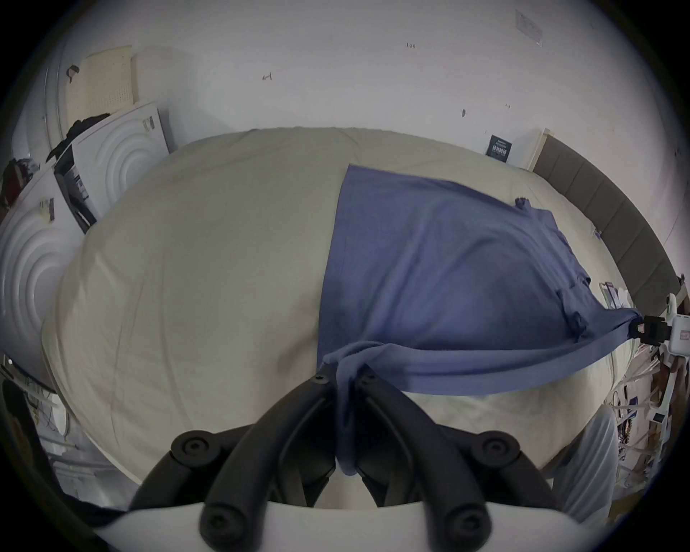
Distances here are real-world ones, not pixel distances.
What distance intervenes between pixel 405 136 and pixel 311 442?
94.9 cm

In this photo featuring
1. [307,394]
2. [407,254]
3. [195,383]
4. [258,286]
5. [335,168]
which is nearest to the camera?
[307,394]

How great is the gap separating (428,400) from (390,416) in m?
0.14

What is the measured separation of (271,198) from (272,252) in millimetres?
138

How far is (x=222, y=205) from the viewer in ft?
1.05

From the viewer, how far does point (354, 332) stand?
199 mm

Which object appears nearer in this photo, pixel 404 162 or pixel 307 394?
pixel 307 394

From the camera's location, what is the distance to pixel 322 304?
216 mm

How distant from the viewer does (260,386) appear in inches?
6.40

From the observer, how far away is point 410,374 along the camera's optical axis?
134 millimetres

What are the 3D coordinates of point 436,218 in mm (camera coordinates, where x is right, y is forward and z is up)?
(160, 325, 102)

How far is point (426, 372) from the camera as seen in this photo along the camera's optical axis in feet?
0.44

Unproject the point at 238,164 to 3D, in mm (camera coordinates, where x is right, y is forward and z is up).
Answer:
(-282, 437, 296)

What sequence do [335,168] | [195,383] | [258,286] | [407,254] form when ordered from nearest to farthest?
[195,383], [258,286], [407,254], [335,168]

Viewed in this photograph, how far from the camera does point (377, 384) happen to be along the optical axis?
0.273ft

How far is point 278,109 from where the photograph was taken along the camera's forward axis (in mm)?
744

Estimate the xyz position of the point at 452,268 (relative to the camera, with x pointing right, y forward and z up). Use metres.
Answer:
(0.149, 0.259, 0.011)

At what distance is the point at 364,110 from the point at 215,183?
0.81 metres

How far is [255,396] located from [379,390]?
0.14 metres

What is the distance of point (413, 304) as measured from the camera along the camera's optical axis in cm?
22.4

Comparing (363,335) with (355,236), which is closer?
(363,335)

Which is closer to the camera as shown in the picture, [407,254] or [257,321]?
[257,321]

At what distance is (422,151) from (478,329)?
61.7cm
